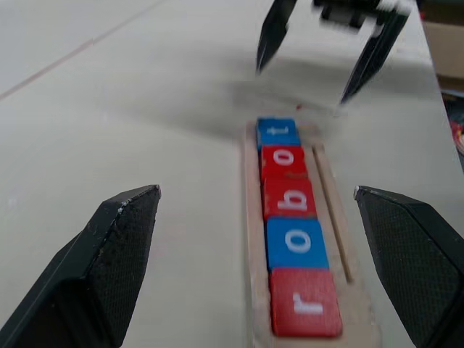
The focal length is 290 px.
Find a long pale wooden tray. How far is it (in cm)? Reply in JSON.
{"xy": [361, 333], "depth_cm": 12.4}
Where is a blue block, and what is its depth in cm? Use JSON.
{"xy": [295, 246], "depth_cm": 14.1}
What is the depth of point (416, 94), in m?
0.29
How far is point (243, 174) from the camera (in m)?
0.20
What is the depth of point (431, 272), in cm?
6.5
